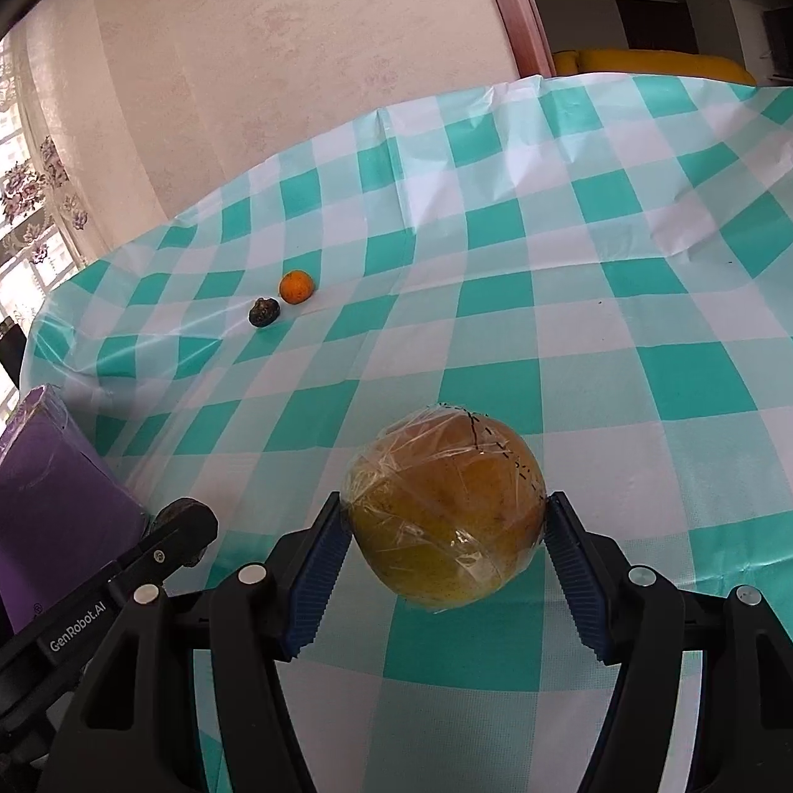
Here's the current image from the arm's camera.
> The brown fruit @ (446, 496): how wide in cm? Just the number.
5.9
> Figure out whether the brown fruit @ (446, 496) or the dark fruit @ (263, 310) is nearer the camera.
brown fruit
